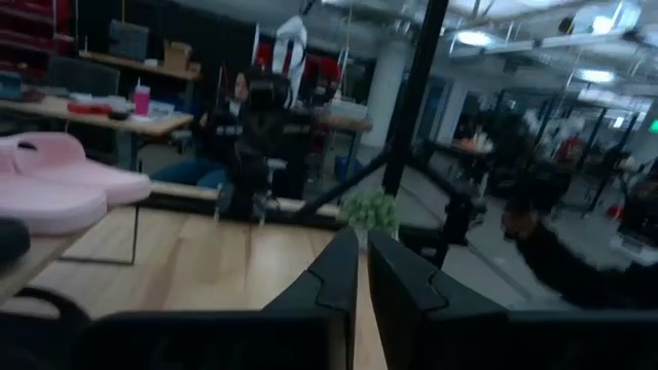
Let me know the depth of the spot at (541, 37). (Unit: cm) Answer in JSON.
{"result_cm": 445}
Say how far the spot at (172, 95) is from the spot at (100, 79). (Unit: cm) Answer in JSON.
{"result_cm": 184}
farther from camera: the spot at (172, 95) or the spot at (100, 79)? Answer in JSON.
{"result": "spot at (172, 95)"}
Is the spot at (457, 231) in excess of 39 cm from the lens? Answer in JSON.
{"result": true}
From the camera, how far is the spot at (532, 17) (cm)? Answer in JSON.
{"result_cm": 429}
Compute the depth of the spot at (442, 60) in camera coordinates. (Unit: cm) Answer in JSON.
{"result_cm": 483}
